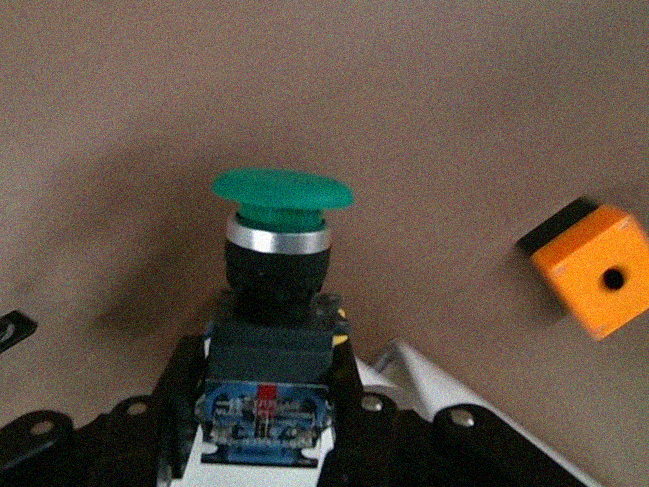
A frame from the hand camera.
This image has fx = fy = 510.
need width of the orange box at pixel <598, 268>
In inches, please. around 3.2 in
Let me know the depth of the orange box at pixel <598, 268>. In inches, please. around 15.5 in
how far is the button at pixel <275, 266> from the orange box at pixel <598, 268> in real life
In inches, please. around 14.2 in
